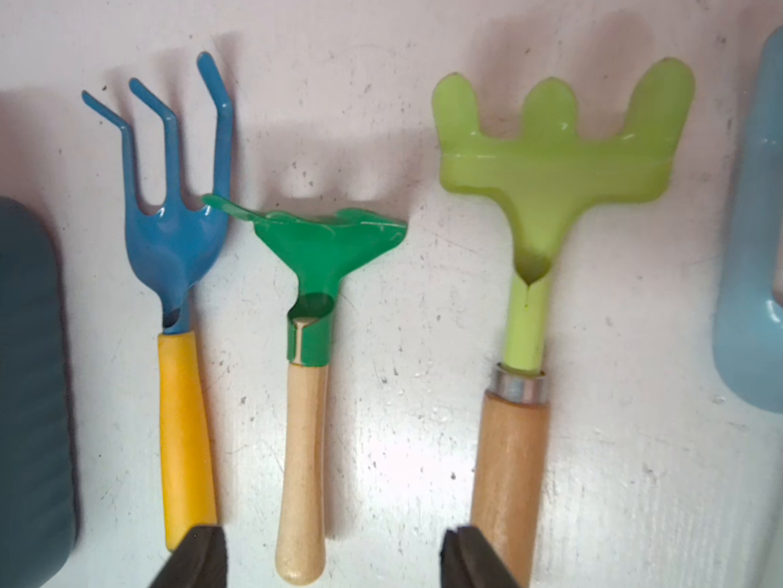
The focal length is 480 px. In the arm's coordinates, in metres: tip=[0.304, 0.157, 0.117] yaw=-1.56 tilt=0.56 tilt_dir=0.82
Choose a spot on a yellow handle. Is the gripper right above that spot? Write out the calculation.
Yellow handle: pixel (186, 450)
Spot straight below the gripper: (456, 394)
Error right in the image ≈ -0.125 m
Error up in the image ≈ -0.039 m
Image right, in the arm's axes = (cos(yaw), sin(yaw)) = (cos(-1.56), sin(-1.56)) = (0.011, -1.000)
Image up, in the arm's axes = (-sin(yaw), cos(yaw)) = (1.000, 0.011)
Move = error right · image right + error up · image up = -0.125 · (0.011, -1.000) + (-0.039) · (1.000, 0.011) = (-0.040, 0.125) m
New position = tip + move = (0.304, 0.157) + (-0.040, 0.125) = (0.264, 0.282) m
Length of the move = √((-0.040)² + 0.125²) = 0.131 m
Lined up (within 0.02 m)? 0.131 ≥ 0.02, so no
